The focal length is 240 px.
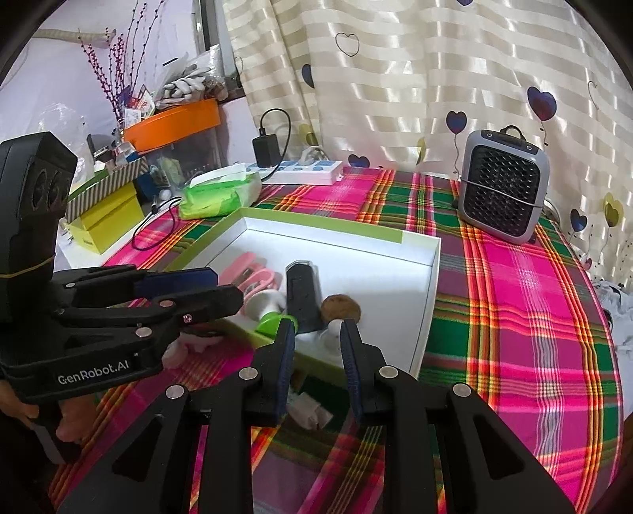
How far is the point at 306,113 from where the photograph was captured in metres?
0.436

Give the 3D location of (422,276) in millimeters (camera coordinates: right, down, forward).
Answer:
(102, 11, 217)

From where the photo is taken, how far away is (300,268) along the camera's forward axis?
0.214m

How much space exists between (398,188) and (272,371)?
15.15 inches

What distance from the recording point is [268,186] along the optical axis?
459mm

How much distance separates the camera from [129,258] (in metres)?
0.316

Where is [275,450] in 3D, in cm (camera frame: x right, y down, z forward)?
(-2.5, 11.6, 11.8)

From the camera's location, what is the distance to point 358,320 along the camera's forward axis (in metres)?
0.179

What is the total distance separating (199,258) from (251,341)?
0.142 meters

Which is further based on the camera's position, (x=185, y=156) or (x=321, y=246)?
(x=185, y=156)

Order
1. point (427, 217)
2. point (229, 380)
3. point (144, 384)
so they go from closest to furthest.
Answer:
point (229, 380) → point (144, 384) → point (427, 217)

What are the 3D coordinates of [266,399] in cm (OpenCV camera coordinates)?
(-1.6, 4.4, 6.9)

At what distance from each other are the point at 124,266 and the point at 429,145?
1.573ft

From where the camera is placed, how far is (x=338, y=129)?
0.435 meters

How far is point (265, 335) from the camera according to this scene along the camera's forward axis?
0.541 ft

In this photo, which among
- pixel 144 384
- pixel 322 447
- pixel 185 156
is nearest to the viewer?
pixel 322 447

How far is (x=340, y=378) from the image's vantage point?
13.7cm

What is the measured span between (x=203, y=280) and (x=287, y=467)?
137 mm

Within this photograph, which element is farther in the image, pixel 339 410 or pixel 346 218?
pixel 346 218

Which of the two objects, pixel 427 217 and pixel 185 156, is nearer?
pixel 427 217

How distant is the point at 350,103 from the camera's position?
1.251ft

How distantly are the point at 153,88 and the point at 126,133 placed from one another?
168mm

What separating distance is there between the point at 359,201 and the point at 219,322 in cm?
27.2
